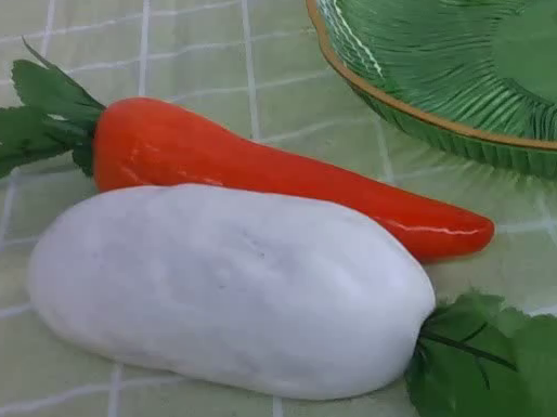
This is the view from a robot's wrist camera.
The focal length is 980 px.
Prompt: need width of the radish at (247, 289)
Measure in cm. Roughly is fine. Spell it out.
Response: five centimetres

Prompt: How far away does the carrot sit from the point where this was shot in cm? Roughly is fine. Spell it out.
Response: thirty-three centimetres

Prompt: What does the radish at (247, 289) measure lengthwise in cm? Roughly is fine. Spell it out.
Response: twelve centimetres

